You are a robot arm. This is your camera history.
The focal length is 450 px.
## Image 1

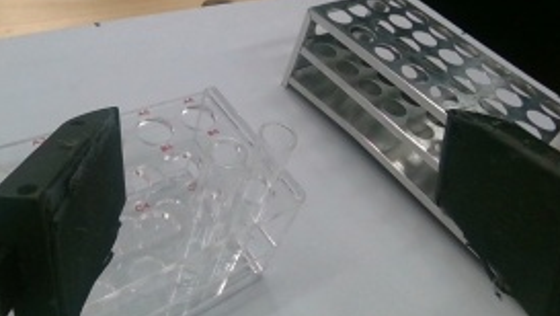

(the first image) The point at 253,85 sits 36.0 cm from the camera.
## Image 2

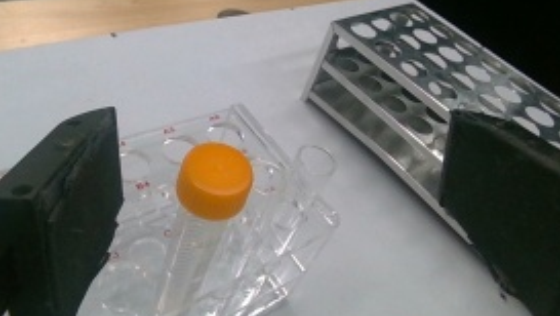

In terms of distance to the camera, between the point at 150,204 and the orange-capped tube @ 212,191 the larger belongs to the point at 150,204.
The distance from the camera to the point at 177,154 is 19.3 cm.
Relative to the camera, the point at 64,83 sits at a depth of 29.8 cm.
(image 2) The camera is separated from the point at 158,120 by 30.1 cm.
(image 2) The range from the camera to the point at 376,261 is 27.7 cm.
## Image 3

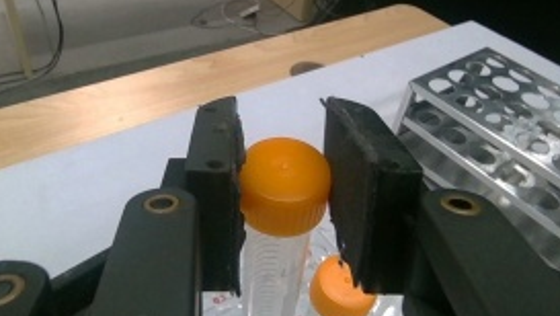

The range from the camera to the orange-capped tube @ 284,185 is 9.5 cm.
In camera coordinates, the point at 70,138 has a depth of 37.4 cm.
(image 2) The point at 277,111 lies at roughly 34.5 cm from the camera.
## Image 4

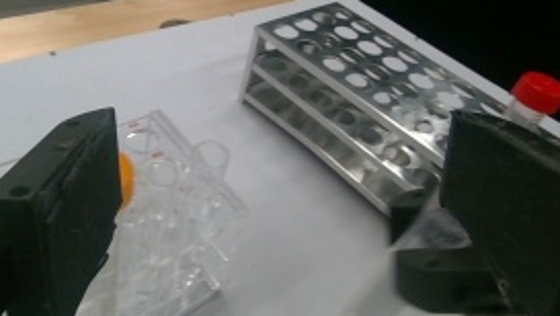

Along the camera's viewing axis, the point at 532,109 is 22.9 cm out.
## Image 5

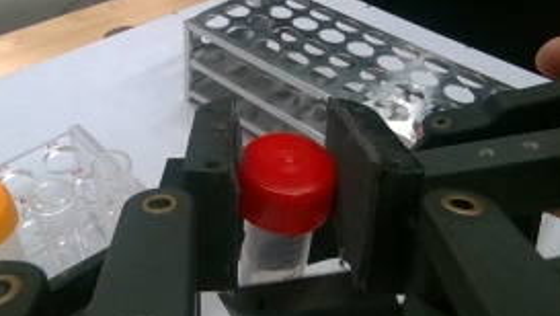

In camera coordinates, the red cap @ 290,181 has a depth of 9.5 cm.
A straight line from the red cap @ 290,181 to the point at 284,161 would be 0.7 cm long.
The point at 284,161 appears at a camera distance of 10.0 cm.
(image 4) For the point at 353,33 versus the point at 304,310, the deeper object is the point at 353,33.
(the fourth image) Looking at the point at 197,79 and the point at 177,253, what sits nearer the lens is the point at 177,253.
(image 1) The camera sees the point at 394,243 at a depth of 29.3 cm.
